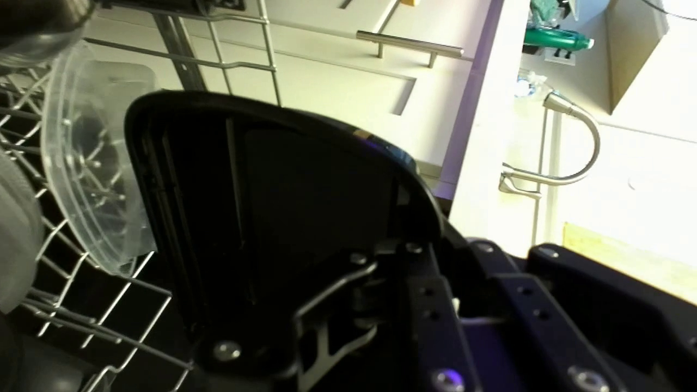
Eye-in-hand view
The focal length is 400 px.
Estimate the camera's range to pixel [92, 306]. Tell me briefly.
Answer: The camera sees pixel [92, 306] at a depth of 40 cm.
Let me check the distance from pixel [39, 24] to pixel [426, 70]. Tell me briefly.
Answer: Straight-line distance, pixel [39, 24] to pixel [426, 70]: 45 cm.
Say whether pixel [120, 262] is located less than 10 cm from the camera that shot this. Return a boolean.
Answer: False
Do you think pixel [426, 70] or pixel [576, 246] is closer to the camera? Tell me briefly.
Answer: In the comparison between pixel [426, 70] and pixel [576, 246], the closer to the camera is pixel [426, 70].
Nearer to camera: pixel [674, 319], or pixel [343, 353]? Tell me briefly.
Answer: Of pixel [674, 319] and pixel [343, 353], the one in front from the camera's view is pixel [674, 319].
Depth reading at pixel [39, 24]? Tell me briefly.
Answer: Pixel [39, 24] lies at roughly 20 cm from the camera.
